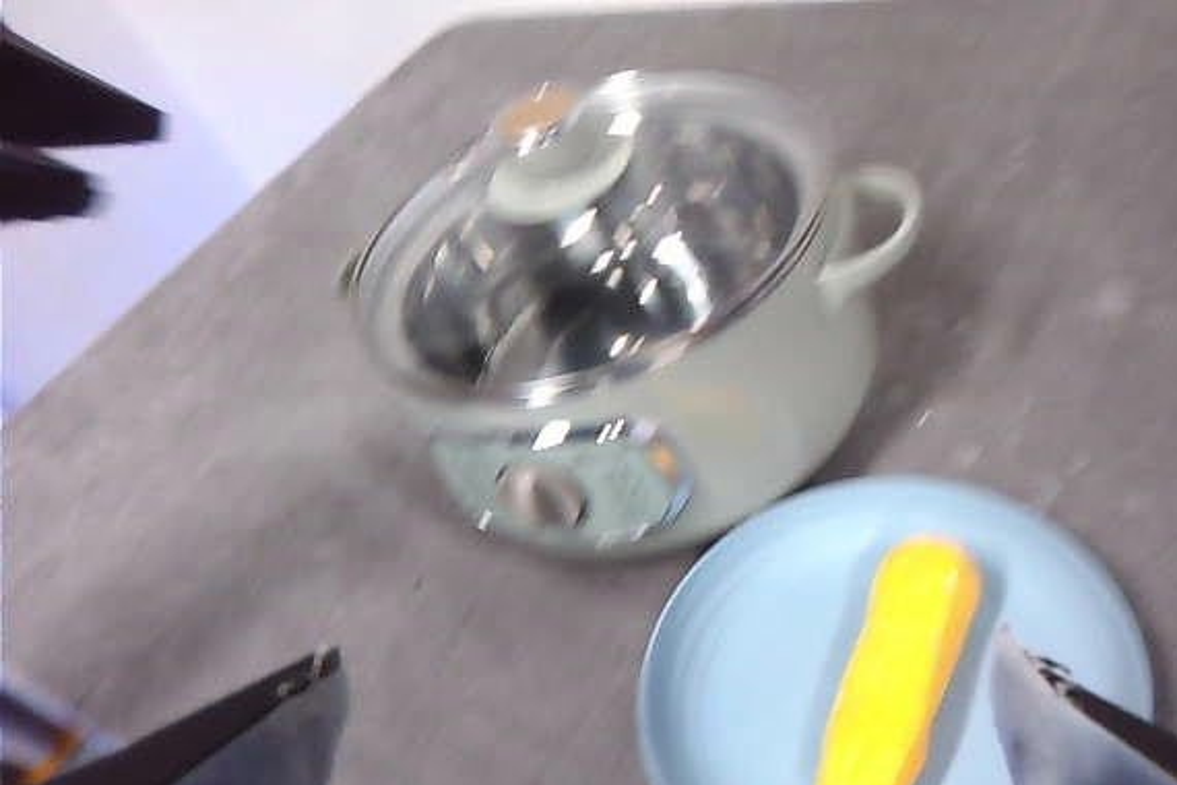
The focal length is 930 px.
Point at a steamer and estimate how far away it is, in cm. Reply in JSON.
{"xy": [622, 310], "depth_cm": 54.2}
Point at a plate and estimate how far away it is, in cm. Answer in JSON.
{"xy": [723, 705], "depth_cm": 41.1}
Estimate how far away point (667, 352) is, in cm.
36.7
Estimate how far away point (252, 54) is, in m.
1.178
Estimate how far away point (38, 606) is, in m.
0.599
